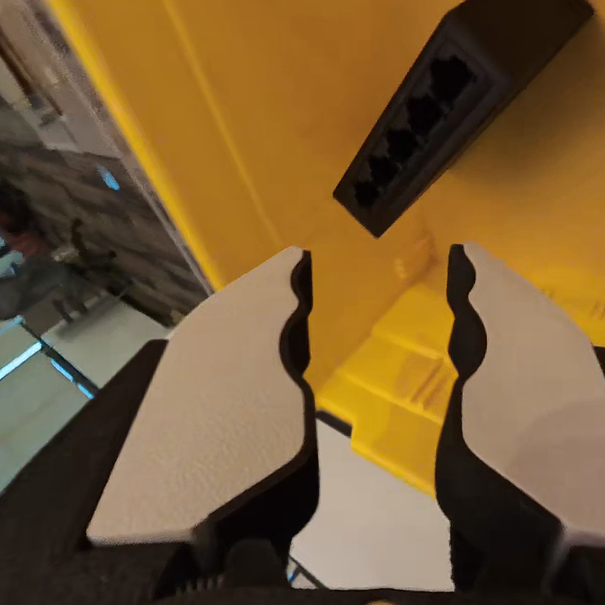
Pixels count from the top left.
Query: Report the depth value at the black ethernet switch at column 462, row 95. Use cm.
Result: 11.8 centimeters
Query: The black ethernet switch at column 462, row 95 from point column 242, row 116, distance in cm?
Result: 7.2 centimeters
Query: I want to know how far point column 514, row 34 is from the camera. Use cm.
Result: 11.1 centimeters
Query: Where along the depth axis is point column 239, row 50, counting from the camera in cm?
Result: 15.3 centimeters
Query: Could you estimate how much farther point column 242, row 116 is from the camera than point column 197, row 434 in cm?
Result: 8.2 centimeters
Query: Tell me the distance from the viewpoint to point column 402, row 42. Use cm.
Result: 18.0 centimeters
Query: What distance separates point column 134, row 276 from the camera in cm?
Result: 442.5 centimeters
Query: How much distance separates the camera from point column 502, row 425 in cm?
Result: 7.3 centimeters
